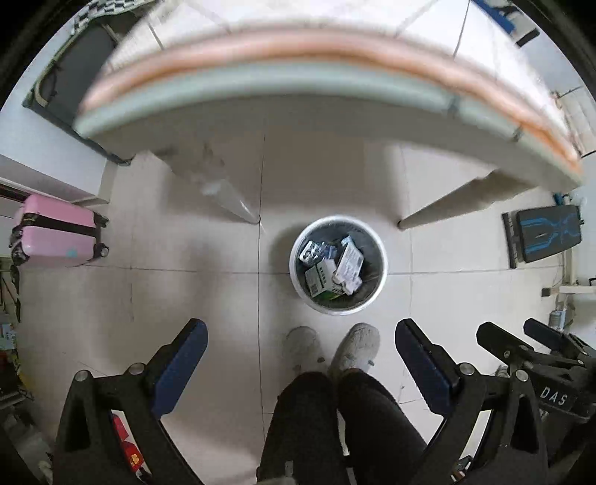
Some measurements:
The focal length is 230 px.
I'm about to grab the round white trash bin. How wide is it, in cm? No need to be exact. Format: JSON
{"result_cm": 24}
Estimate the distance between the camera and the round white trash bin. I need it in cm. No need to be exact. Format: JSON
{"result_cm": 54}
